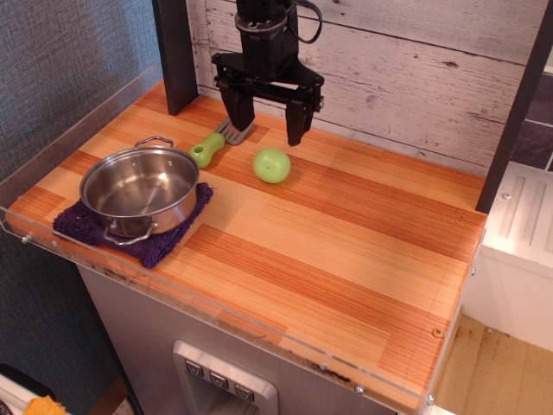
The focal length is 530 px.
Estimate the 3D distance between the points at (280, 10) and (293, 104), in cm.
7.2
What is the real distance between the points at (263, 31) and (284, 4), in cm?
2.5
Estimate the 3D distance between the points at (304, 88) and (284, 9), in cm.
6.2
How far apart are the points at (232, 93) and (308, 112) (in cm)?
6.8
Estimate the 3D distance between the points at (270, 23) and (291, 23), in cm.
3.6
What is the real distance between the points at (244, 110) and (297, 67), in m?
0.07
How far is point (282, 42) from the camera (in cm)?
41.4
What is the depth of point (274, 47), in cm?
40.3
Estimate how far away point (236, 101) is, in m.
0.46
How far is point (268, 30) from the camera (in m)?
0.39
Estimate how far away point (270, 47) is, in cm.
40.0
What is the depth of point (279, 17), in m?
0.40
